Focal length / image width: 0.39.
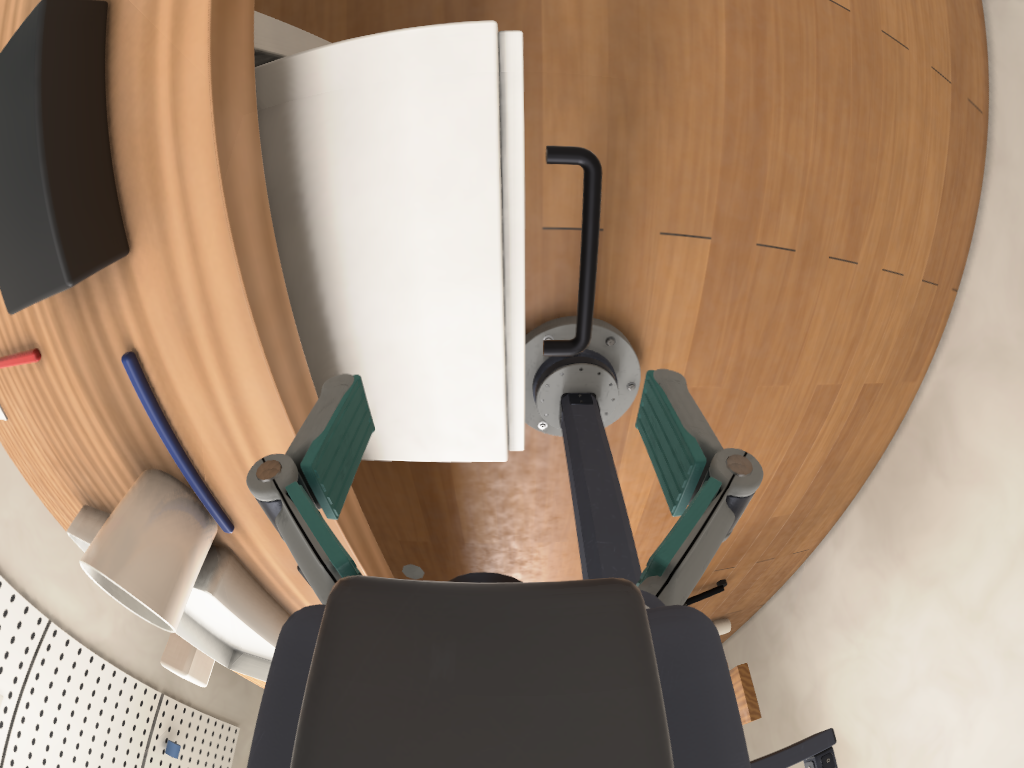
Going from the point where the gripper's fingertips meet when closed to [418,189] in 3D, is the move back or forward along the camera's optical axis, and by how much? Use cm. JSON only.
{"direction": "forward", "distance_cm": 8.5}

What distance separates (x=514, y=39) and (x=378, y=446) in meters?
0.33

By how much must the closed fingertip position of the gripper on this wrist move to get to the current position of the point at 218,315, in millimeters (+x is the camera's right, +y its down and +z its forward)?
(-151, -41, 31)

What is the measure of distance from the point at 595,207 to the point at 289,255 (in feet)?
0.73

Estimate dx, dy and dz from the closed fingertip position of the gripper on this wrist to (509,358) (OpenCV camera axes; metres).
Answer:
(0.001, -0.025, 0.166)

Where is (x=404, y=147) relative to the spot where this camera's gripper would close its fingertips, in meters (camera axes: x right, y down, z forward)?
(-0.062, -0.149, 0.070)

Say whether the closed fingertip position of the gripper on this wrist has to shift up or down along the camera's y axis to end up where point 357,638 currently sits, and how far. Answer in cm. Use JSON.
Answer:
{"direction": "down", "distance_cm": 1.7}

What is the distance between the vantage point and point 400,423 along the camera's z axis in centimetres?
32.6

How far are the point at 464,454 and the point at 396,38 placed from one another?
1.059 feet

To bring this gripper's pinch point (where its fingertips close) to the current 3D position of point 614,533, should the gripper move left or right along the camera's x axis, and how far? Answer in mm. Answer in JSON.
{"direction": "right", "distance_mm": 176}

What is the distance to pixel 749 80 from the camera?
0.61m

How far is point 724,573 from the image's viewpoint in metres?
1.79

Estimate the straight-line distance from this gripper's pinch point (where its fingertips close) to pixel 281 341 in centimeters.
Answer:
14.5

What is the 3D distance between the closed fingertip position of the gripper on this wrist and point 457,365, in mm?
163

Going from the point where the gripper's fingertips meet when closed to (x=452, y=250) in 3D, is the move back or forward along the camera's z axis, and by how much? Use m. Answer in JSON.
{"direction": "forward", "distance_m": 0.109}

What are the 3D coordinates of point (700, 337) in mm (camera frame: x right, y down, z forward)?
(517, -127, 1001)

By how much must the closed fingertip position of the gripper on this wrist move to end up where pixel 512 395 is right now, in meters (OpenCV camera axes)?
(0.003, 0.004, 0.185)

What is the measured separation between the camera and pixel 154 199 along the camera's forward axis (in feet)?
0.42

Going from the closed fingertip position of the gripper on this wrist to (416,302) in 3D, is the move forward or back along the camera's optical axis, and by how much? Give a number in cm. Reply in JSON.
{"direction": "forward", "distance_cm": 12.9}

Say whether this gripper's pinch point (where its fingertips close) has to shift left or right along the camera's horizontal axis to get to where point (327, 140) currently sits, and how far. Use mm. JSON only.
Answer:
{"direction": "left", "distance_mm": 113}
